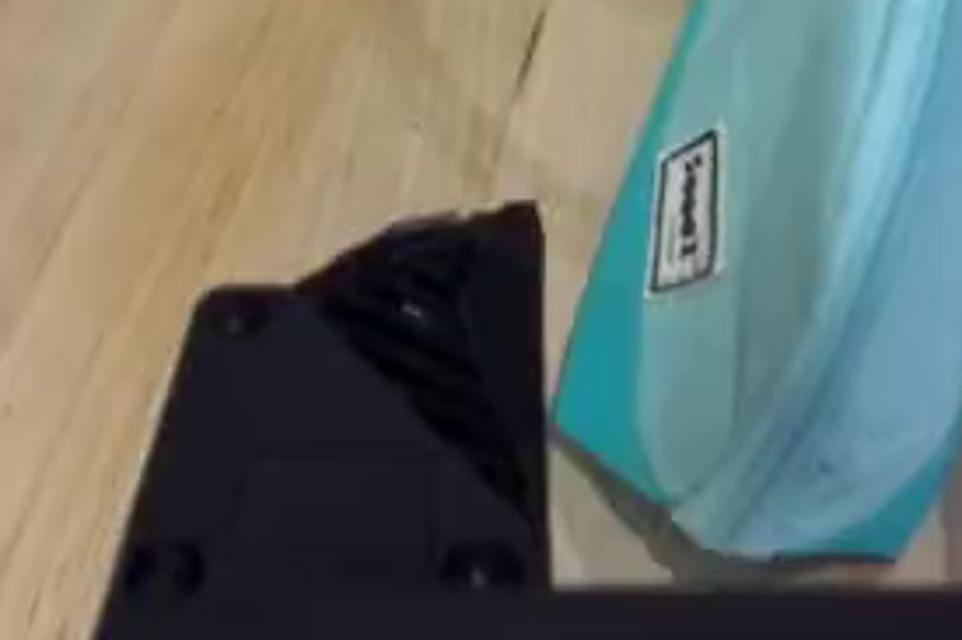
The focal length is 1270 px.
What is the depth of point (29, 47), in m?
0.317
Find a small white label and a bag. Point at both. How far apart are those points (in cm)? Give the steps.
Small white label: pixel (687, 187), depth ~ 24.5 cm
Bag: pixel (788, 309), depth ~ 20.5 cm
Offset across the image ~ 2.2 cm
Depth offset = 24.5 - 20.5 = 4.0 cm
Total distance = sqrt(offset across the image**2 + depth offset**2) = sqrt(2.2**2 + 4.0**2) = 4.6 cm
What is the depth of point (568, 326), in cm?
28.2
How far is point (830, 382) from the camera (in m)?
0.202
